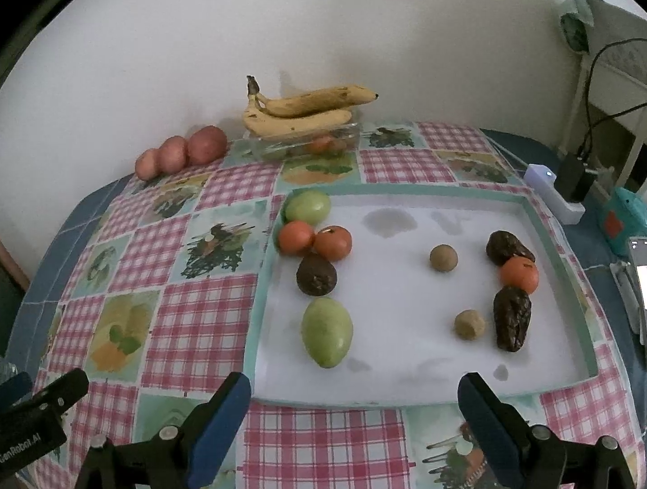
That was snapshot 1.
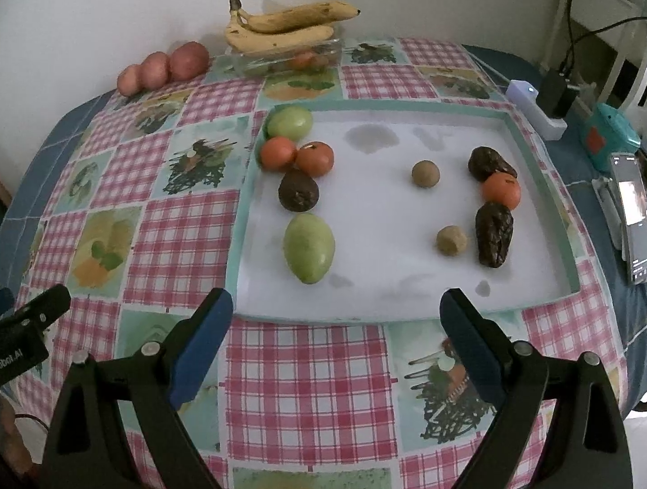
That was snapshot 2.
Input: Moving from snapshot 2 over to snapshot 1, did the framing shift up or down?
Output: up
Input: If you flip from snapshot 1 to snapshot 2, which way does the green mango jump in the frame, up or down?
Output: up
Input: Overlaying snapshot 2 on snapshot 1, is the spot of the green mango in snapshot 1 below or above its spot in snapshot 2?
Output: below
